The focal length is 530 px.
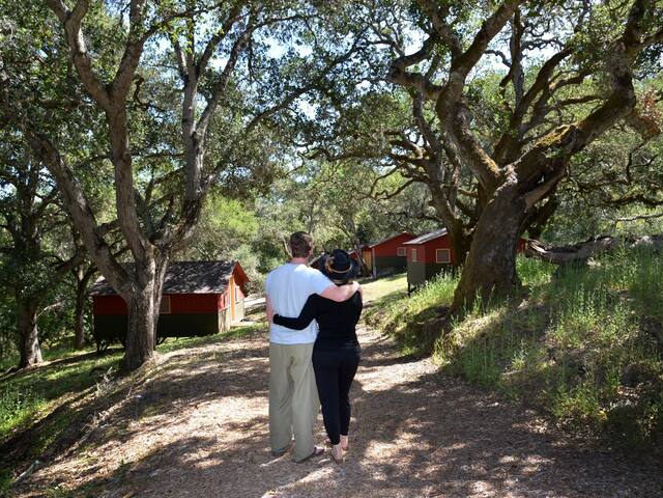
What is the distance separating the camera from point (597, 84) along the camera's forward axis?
10786mm

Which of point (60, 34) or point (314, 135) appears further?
point (314, 135)

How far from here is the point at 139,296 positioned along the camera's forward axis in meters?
10.8

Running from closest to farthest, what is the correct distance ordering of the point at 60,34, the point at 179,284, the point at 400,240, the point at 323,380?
the point at 323,380, the point at 60,34, the point at 179,284, the point at 400,240

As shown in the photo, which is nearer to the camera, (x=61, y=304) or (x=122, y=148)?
(x=122, y=148)

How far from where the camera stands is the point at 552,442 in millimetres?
5065

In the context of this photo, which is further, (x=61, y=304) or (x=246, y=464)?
(x=61, y=304)

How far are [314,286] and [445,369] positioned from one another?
4226mm

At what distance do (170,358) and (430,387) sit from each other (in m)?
6.63

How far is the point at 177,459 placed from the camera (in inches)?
221

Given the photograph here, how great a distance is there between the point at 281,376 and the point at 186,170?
8717 mm

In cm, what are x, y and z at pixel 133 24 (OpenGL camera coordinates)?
(-330, 373, -871)

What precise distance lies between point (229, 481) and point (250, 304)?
127 ft

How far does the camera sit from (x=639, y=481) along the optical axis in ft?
13.6

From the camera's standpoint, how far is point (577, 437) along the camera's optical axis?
5093 millimetres

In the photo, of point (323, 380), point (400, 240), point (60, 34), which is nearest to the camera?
point (323, 380)

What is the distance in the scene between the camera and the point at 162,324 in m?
24.0

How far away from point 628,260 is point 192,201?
898 cm

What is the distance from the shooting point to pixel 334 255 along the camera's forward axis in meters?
4.59

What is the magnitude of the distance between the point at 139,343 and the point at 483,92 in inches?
440

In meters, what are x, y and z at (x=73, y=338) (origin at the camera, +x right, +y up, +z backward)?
(-17.49, -6.06, -35.30)

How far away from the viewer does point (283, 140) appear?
593 inches

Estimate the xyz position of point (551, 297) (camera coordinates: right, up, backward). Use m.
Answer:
(3.46, -0.76, -8.37)
